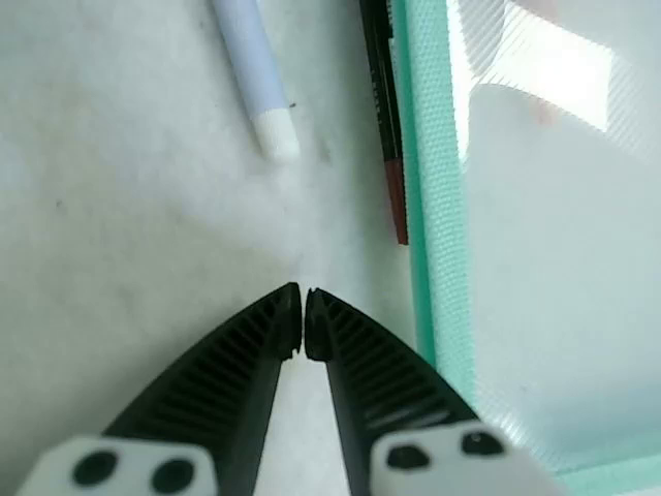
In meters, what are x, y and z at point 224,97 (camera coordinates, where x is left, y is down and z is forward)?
(0.038, -0.050, 0.155)

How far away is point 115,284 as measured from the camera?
0.149m

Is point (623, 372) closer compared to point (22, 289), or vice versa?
point (22, 289)

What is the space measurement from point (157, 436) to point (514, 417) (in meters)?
0.147

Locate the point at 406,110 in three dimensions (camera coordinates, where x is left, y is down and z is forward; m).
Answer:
(-0.020, -0.042, 0.141)

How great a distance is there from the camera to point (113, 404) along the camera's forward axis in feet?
0.492

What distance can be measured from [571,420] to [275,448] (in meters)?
0.118

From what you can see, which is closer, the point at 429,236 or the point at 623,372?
the point at 429,236

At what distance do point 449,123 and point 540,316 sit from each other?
9.1 centimetres

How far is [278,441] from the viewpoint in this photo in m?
0.163

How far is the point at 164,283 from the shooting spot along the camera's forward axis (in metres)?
0.152

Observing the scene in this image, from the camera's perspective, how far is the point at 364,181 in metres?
0.165

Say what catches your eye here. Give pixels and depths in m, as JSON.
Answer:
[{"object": "pencil", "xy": [384, 124], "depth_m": 0.162}]

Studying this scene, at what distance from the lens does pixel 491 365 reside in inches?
7.14

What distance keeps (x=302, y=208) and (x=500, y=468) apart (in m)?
0.107

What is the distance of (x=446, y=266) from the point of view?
0.142m

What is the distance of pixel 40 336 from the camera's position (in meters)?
0.145
